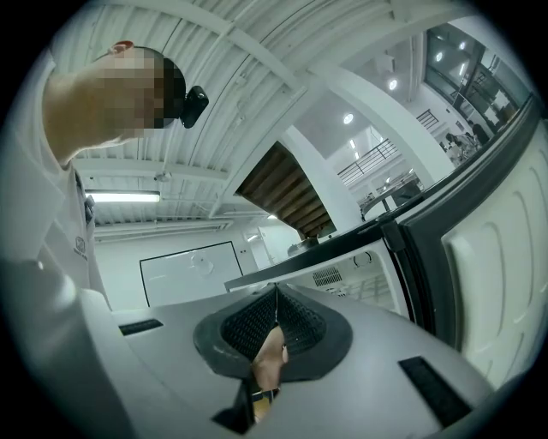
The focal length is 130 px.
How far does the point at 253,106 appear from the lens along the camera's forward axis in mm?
1244

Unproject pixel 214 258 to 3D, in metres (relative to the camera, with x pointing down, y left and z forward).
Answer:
(0.509, 0.767, 1.507)

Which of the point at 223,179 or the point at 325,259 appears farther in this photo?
the point at 223,179

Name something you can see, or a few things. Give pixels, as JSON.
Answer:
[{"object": "ceiling lamps", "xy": [125, 196]}]

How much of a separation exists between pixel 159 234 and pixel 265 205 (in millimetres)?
2507

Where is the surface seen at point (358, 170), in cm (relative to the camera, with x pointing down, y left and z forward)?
(-212.8, -368.1, 495.2)

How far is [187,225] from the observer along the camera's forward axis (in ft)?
8.22

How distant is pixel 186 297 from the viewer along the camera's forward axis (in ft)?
3.81

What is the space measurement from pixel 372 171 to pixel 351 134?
1.88 metres

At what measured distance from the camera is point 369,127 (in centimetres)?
425.9

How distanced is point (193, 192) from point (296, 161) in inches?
75.06

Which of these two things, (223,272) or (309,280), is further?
(223,272)

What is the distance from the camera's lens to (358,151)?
4.79 metres

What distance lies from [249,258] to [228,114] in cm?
320.1

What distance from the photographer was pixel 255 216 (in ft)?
11.22

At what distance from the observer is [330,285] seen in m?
0.35

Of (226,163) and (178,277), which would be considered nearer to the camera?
(178,277)

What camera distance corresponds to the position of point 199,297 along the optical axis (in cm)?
123.9
